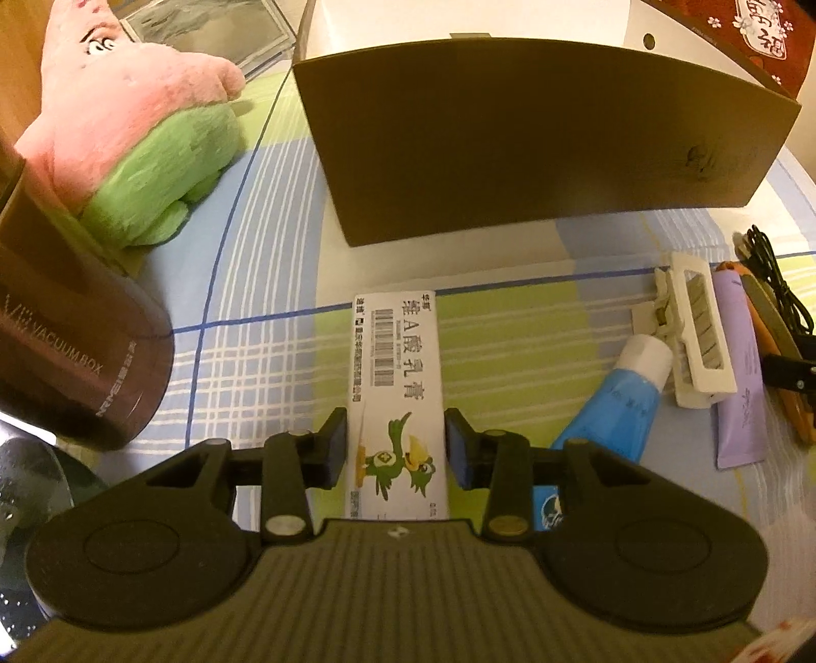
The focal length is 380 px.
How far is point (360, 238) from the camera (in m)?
0.213
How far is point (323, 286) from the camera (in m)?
0.210
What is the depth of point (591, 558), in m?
0.047
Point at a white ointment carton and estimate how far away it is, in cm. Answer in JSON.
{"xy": [396, 387], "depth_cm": 14.6}
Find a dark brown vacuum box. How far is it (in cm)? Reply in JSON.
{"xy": [72, 352], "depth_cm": 12.0}
